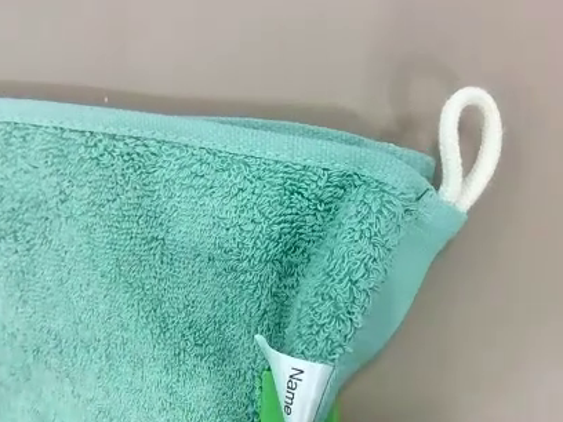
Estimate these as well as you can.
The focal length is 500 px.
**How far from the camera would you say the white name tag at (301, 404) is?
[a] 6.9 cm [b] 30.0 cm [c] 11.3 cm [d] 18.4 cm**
[c]

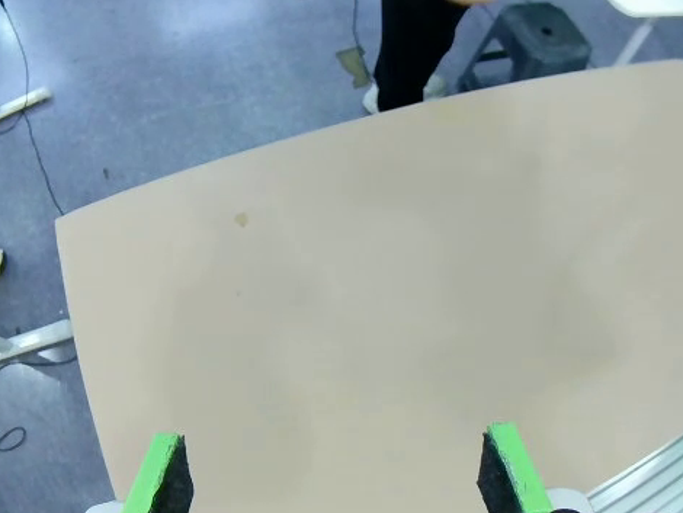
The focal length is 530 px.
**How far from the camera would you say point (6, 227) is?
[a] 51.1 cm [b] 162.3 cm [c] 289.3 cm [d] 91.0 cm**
[b]

